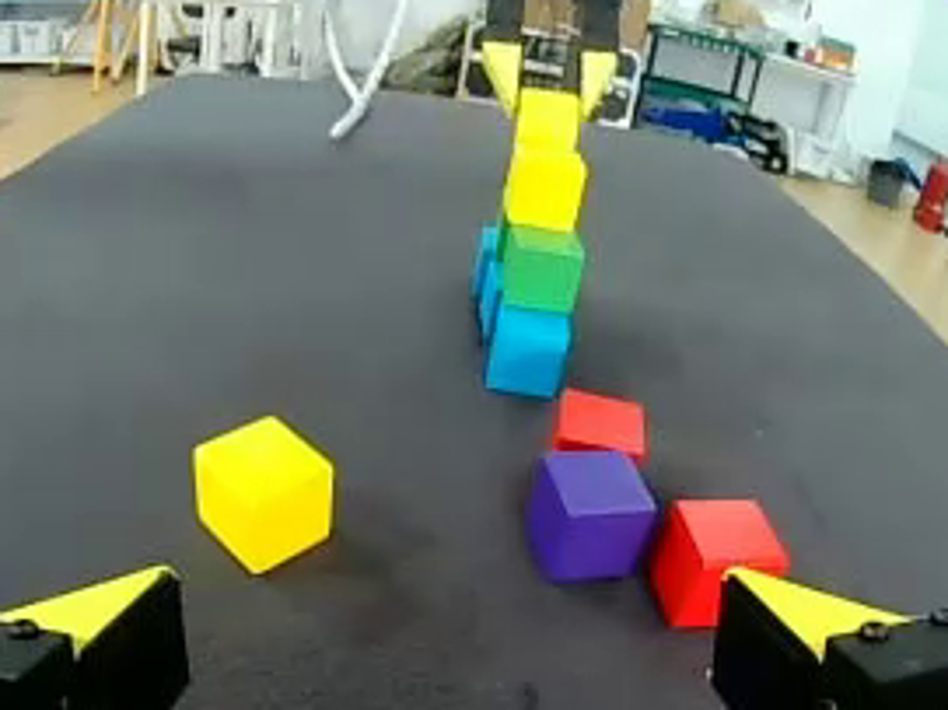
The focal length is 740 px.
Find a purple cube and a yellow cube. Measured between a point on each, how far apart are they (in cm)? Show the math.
Purple cube: at (589, 519), depth ≈ 21.0 cm
Yellow cube: at (264, 484), depth ≈ 19.7 cm
Difference in the image plane ≈ 9.3 cm
Depth difference = 21.0 − 19.7 = 1.3 cm
Distance = √(difference in the image plane² + depth difference²) = √(9.3² + 1.3²) = 9.4 cm
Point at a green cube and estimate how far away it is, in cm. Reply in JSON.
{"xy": [543, 260], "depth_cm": 30.7}
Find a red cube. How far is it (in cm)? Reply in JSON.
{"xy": [715, 536], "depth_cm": 20.7}
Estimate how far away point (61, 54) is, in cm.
404.8
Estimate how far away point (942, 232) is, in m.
4.13
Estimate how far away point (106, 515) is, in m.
0.21
